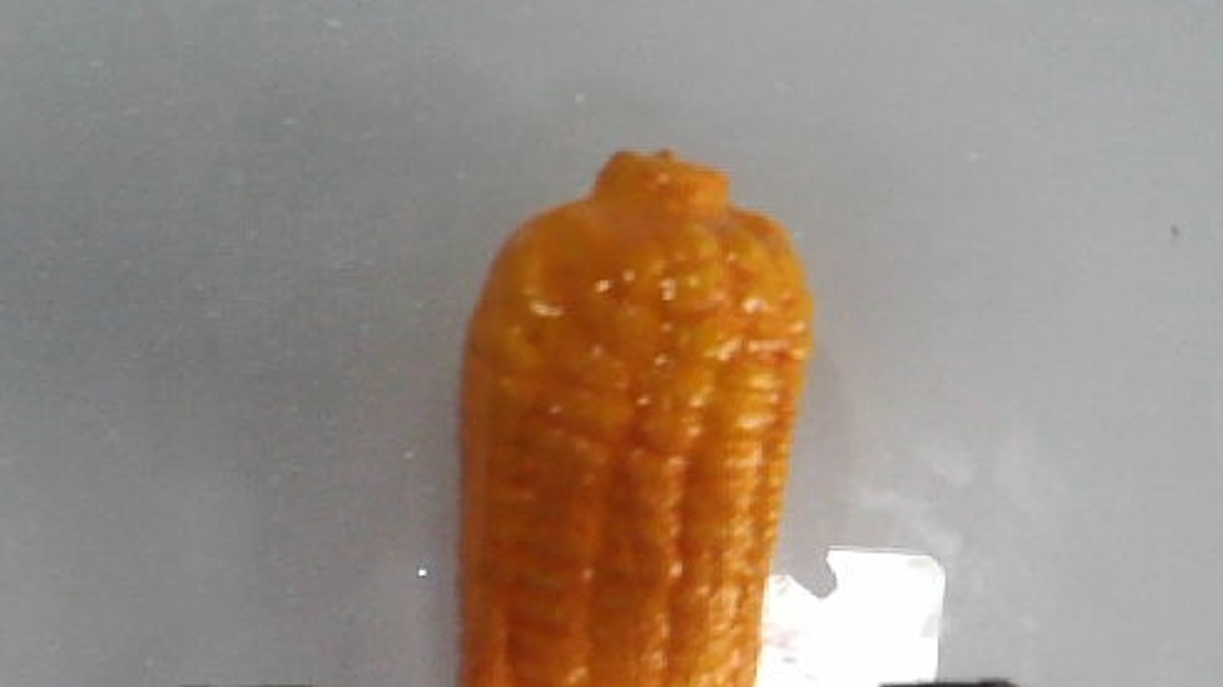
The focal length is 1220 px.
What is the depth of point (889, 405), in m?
0.192
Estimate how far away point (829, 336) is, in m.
0.190
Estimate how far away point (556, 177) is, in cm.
18.6
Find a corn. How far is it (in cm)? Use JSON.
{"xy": [638, 343], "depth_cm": 14.5}
